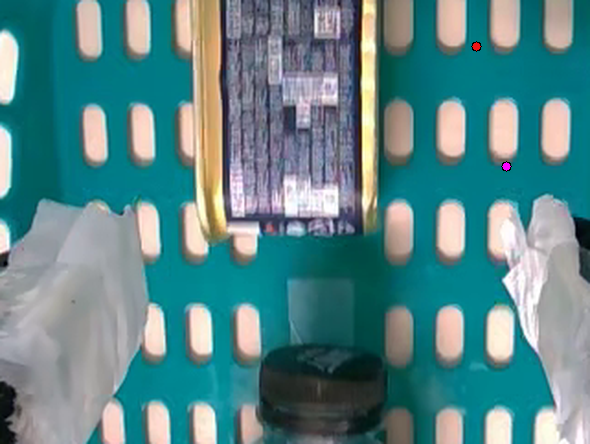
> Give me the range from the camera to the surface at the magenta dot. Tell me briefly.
24.6 cm.
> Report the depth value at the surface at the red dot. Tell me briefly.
Close to 24.2 cm.
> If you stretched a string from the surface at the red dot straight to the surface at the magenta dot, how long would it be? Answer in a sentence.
That's roughly 4.2 cm.
